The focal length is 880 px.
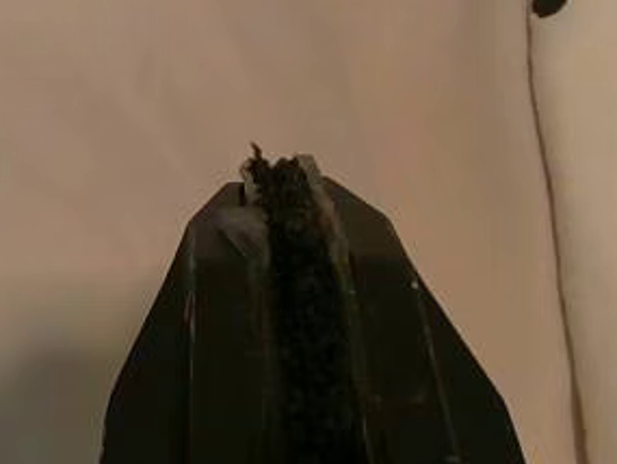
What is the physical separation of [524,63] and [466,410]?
0.336 metres

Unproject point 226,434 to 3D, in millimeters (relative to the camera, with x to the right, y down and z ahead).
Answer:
(-7, 15, 70)

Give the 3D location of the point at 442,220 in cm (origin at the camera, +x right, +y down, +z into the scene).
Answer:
(5.2, -0.6, 36.3)

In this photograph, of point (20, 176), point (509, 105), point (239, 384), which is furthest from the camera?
point (509, 105)

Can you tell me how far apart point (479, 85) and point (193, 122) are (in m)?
0.203

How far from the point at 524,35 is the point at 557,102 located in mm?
39

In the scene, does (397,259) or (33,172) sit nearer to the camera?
(397,259)

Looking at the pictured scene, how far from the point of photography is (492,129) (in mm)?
379

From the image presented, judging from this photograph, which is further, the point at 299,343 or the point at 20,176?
the point at 20,176

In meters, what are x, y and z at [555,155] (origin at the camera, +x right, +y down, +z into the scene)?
(0.099, -0.032, 0.371)

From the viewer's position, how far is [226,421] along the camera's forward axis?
0.071m

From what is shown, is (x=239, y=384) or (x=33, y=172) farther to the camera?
(x=33, y=172)

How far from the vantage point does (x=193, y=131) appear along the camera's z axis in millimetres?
212

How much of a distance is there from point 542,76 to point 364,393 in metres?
0.330

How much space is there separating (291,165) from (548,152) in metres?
0.291

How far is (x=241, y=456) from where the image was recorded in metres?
0.069

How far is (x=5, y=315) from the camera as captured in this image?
0.597 feet

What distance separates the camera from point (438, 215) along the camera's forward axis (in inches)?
14.29

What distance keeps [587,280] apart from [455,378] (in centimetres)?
28.8

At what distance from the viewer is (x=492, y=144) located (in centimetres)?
37.7

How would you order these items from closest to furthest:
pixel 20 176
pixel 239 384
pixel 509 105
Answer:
pixel 239 384 → pixel 20 176 → pixel 509 105

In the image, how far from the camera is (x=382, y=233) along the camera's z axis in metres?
0.091

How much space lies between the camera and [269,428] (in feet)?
0.239
